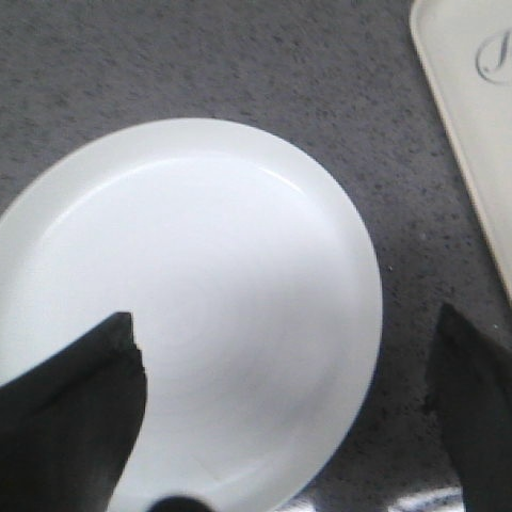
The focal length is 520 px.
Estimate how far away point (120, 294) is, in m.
0.250
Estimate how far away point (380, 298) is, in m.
0.216
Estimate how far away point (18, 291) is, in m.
0.250
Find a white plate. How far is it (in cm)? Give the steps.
Position in the image: (201, 226)
Endpoints: (18, 197), (346, 430)
Apparent span = sqrt((346 - 18)**2 + (430 - 197)**2) = 402 px
Actual span ~ 18.4 cm
Distance from the camera = focal length * actual span / apparent span = 520 * 18.4 / 402 = 23.8 cm
